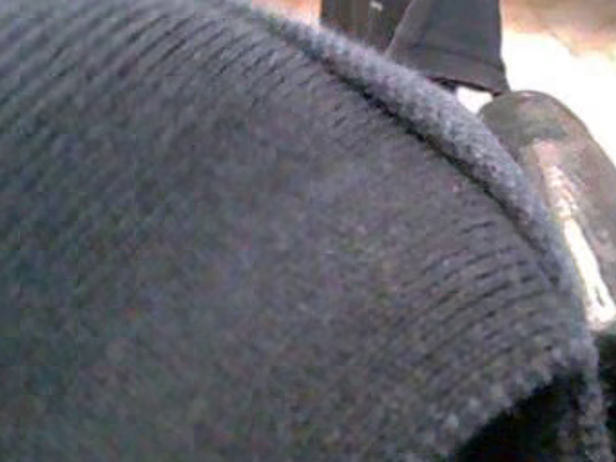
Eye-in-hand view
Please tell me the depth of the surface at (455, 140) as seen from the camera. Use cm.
I'd estimate 6.3cm.
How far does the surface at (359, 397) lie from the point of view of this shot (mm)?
The depth is 72mm.
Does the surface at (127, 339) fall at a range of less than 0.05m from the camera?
No.
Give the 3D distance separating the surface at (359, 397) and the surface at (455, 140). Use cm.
~2.6cm
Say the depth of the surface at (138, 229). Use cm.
7.6cm from the camera.
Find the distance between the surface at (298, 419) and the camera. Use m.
Maybe 0.075m.
